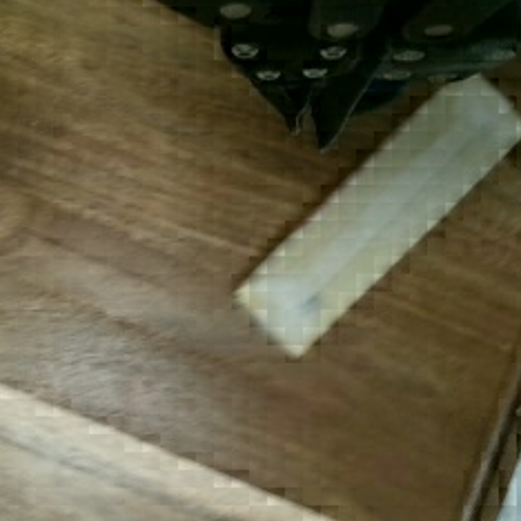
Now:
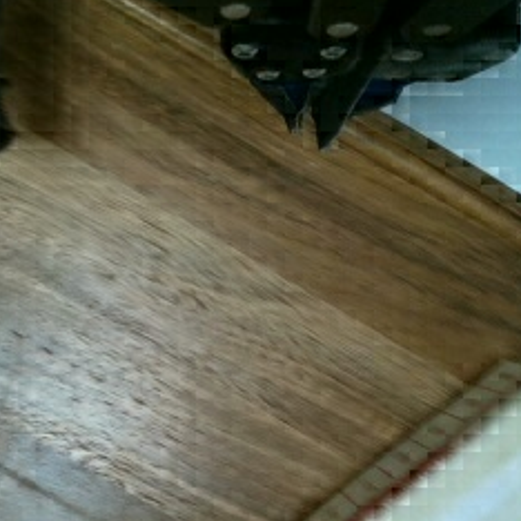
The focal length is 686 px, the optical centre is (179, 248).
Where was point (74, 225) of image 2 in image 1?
[61, 29]
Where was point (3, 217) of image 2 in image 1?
[2, 29]
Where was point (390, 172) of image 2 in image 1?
out of view
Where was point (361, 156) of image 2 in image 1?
out of view
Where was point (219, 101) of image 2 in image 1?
out of view
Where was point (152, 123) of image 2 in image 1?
out of view
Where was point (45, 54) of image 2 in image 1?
out of view
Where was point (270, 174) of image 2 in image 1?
out of view
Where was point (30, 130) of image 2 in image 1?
out of view
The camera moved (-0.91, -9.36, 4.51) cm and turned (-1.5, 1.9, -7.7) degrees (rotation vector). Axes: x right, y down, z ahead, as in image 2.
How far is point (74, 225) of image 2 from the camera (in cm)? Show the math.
In image 1: (61, 29)
Lens distortion: small
Corrected for the turn = (61, 29) rotated by (1.5, -1.9, 7.7) degrees = (68, -8)
Disparity in y = -8 - 225 = -233 px
Pixels from centre = -8 - 248 = -256 px
Depth = (focal length × move down - pixels from centre × move ahead) / disparity = (686 × (-9.36) - (-256) × 4.51) / (-233) = (-6420.96 - (-1154.56)) / (-233) = -5266.4 / (-233) = 22.6 cm
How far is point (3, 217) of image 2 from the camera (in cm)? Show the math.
In image 1: (2, 29)
Lens distortion: small
Corrected for the turn = (2, 29) rotated by (1.5, -1.9, 7.7) degrees = (9, -17)
Disparity in y = -17 - 217 = -234 px
Pixels from centre = -17 - 248 = -265 px
Depth = (focal length × move down - pixels from centre × move ahead) / disparity = (686 × (-9.36) - (-265) × 4.51) / (-234) = (-6420.96 - (-1195.15)) / (-234) = -5225.81 / (-234) = 22.3 cm
